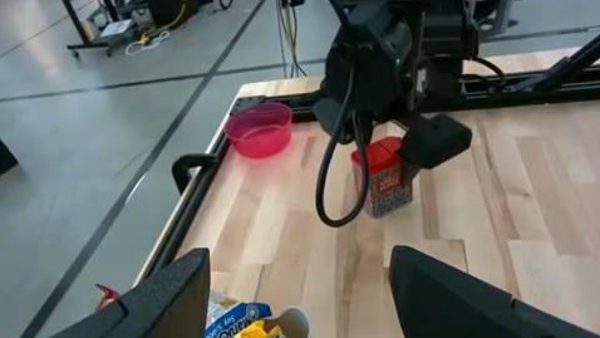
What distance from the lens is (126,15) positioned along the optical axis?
13.465 feet

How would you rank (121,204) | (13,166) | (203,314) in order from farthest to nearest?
(13,166)
(121,204)
(203,314)

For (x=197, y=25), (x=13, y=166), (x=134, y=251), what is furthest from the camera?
(x=197, y=25)

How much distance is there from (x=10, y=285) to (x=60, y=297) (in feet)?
1.064

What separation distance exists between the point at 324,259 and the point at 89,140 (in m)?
2.608

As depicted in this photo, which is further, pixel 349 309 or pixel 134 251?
pixel 134 251

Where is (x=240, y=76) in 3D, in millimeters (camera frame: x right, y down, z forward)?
(-437, -670, 2962)

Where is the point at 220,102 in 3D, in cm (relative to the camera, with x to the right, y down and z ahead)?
(-53.5, -44.1, 270.4)

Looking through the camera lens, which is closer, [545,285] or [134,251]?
[545,285]

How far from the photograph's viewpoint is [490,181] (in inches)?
21.43

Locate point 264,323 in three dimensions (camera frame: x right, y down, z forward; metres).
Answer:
(-0.030, 0.129, 0.333)

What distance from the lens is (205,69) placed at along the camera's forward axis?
125.72 inches

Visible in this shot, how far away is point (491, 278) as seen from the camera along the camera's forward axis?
432 mm

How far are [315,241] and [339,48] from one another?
10.20 inches

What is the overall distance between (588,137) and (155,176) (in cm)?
197.7

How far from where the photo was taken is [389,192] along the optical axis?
51.6cm

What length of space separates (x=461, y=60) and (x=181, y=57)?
321.6cm

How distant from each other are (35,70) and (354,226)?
4.591 metres

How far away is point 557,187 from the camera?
1.695ft

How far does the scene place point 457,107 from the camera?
2.232ft

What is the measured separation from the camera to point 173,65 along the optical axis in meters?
3.372

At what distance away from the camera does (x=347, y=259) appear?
483 millimetres

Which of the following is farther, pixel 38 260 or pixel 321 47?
pixel 321 47
